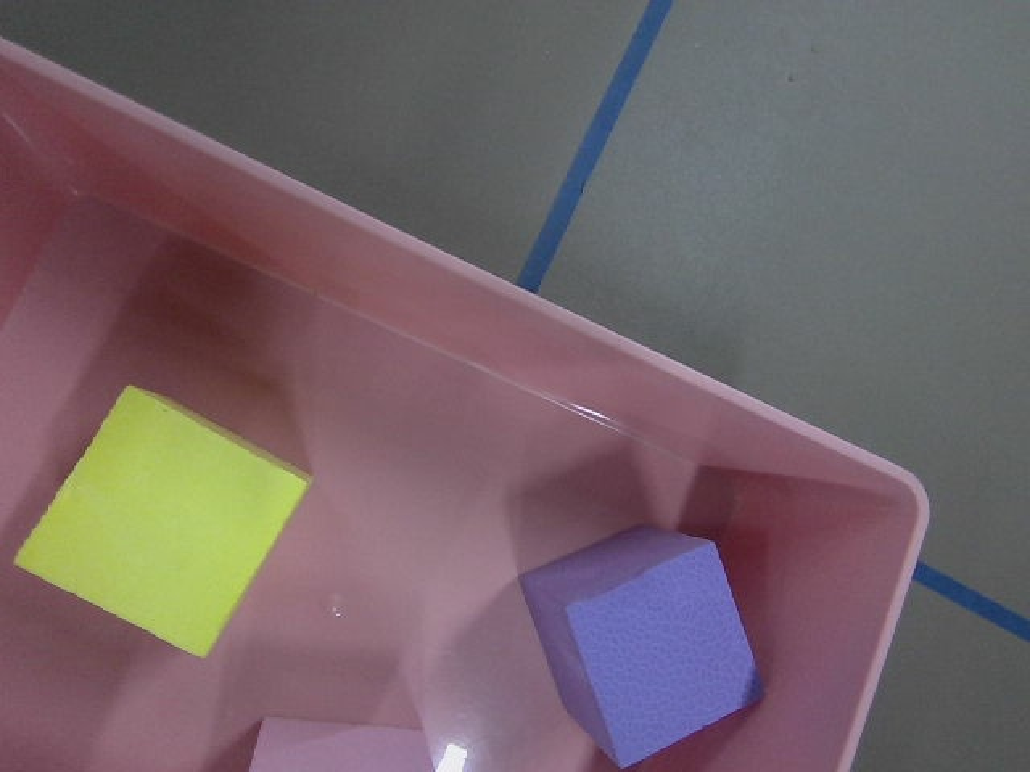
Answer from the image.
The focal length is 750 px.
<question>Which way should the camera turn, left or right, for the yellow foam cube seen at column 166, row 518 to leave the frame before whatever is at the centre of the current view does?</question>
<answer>right</answer>
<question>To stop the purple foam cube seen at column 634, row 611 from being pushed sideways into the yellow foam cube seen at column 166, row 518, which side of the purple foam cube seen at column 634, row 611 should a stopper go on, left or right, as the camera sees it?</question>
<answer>left</answer>
